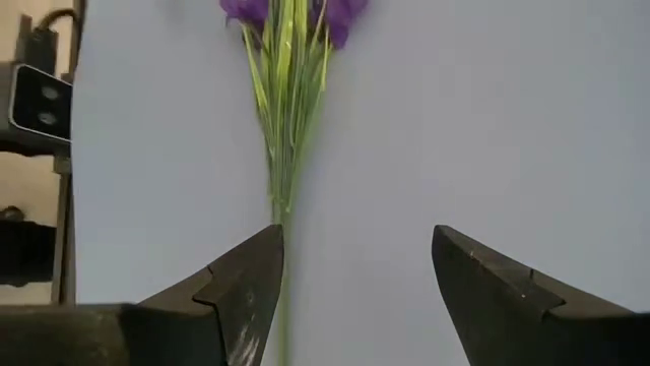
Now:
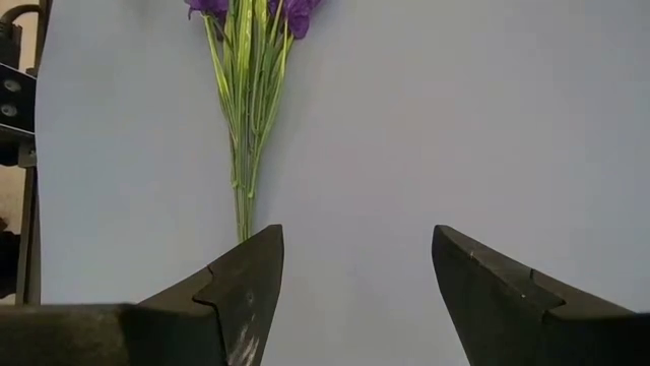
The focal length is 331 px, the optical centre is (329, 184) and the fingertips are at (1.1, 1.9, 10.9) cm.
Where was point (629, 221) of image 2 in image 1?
out of view
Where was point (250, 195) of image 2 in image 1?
[288, 210]
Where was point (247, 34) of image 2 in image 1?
[287, 44]
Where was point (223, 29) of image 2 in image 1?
[261, 38]
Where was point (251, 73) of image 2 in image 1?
[290, 85]
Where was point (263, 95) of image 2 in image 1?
[302, 107]
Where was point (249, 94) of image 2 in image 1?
[288, 105]
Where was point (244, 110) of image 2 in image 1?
[282, 122]
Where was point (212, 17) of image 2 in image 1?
[250, 26]
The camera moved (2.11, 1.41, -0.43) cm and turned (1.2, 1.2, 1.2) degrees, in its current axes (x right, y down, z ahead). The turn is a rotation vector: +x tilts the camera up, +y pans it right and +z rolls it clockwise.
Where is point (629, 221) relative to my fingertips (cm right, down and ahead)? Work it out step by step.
Match in image 1: out of view, so can't triangulate
Depth ≈ 19.5 cm
Right of the camera ≈ 17.9 cm
Down from the camera ≈ 2.2 cm
From the fingertips = (right, down, depth) - fingertips = (17.9, 2.2, 19.5) - (1.1, 1.9, 10.9) = (16.8, 0.3, 8.6) cm
Between the fingers? no
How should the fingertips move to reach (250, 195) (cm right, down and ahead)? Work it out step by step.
Match in image 1: (288, 210)
Lens distortion: small
With the camera's turn undone = (288, 210) rotated by (-1.2, -1.2, -1.2) degrees = (281, 218)
Disparity in x = 281 - 250 = 31 px
Pixels from centre = 281 - 329 = -48 px
Depth = (focal length * move right - pixels from centre * move ahead) / disparity = (331 * 2.11 - (-48) * (-0.43)) / 31 = (698.41 - 20.64) / 31 = 677.77 / 31 = 21.9 cm
Right of the camera = (x - centre x) * depth / focal length = (250 - 329) * 21.9 / 331 = -5.2 cm
Down from the camera = (y - centre y) * depth / focal length = (195 - 184) * 21.9 / 331 = 0.7 cm
From the fingertips = (right, down, depth) - fingertips = (-5.2, 0.7, 21.9) - (1.1, 1.9, 10.9) = (-6.3, -1.2, 11.0) cm
Between the fingers? no
